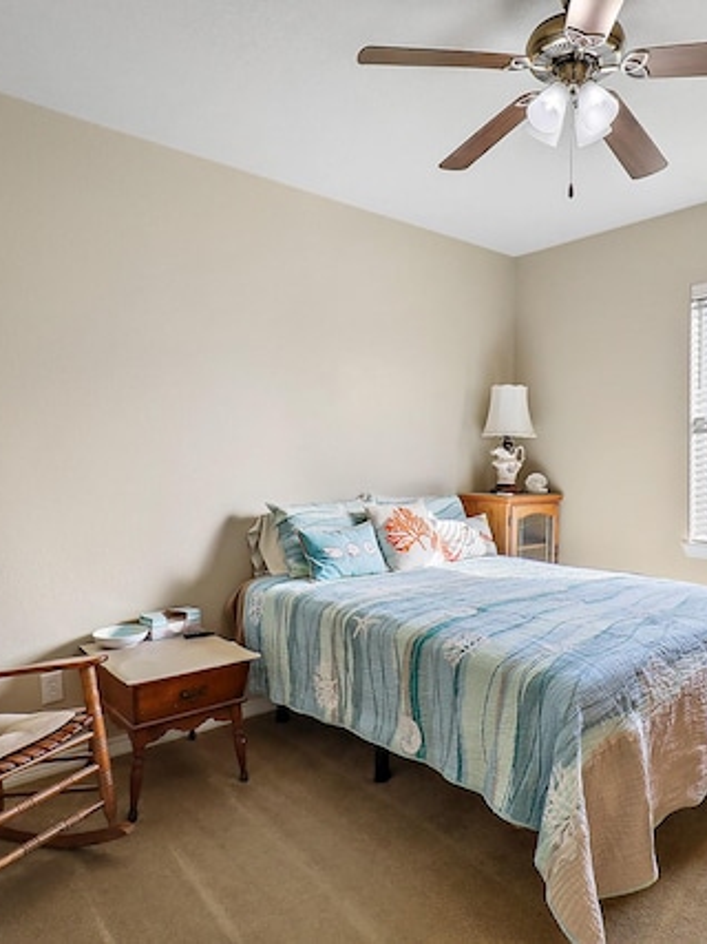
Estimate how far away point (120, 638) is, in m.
2.649
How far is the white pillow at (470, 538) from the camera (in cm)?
355.5
